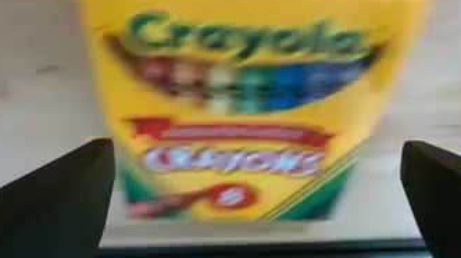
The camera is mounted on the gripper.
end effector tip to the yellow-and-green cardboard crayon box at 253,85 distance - 0.8 in.
